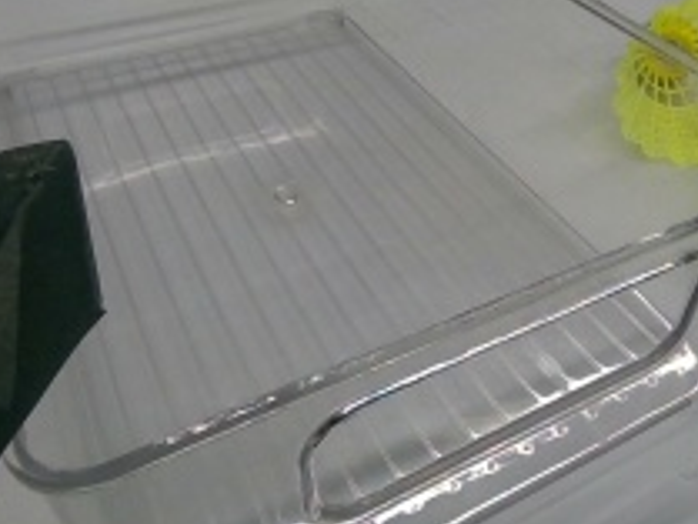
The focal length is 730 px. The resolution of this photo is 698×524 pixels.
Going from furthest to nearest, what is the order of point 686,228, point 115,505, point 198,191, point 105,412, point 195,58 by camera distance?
1. point 195,58
2. point 198,191
3. point 105,412
4. point 686,228
5. point 115,505

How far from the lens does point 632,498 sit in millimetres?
168

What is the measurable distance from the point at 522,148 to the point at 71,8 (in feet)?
0.657

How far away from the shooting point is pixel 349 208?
247mm

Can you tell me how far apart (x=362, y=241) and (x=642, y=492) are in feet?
0.364

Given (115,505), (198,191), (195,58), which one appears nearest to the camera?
(115,505)

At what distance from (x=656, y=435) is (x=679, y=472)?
1.1cm

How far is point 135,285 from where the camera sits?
0.224 metres

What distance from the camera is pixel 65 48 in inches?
12.64

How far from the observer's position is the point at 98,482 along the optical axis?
0.096 meters

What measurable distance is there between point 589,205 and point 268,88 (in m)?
0.141

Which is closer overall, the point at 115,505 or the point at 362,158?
the point at 115,505

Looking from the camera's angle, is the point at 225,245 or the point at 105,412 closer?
the point at 105,412

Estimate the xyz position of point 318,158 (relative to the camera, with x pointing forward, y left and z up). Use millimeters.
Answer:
(267, 10, 38)

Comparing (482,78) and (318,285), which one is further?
(482,78)

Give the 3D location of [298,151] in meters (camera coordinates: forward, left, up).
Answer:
(0.270, 0.018, 0.041)

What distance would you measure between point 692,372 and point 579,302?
7.8cm

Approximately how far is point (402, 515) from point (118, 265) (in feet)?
0.384

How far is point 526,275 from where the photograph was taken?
0.222 meters

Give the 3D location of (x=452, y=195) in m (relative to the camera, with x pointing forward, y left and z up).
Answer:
(0.250, -0.037, 0.023)

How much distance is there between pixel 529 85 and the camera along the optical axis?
23.3 cm

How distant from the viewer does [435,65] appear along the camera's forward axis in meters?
0.284

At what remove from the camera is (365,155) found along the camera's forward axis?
26.9 cm
